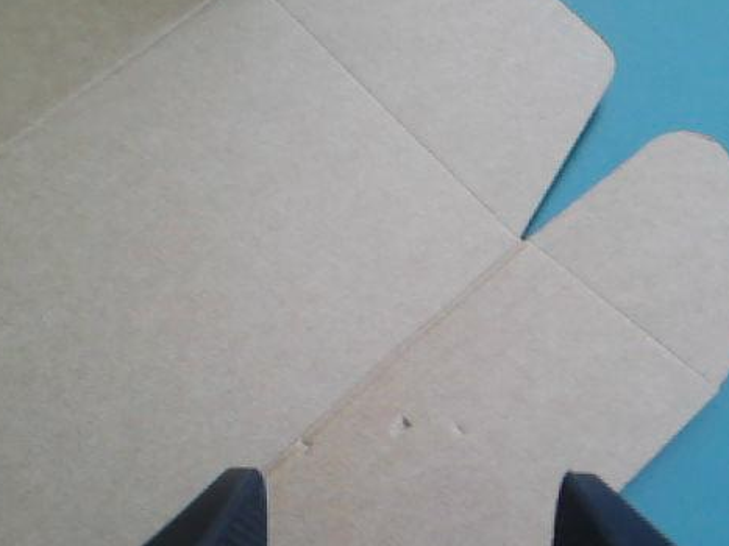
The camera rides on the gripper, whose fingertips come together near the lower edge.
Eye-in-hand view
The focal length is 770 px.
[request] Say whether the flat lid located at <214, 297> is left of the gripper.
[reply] yes
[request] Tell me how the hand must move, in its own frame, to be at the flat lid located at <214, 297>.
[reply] left: 7.8 cm, then down: 2.8 cm, then forward: 19.5 cm
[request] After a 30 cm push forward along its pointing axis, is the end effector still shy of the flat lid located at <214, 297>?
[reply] no
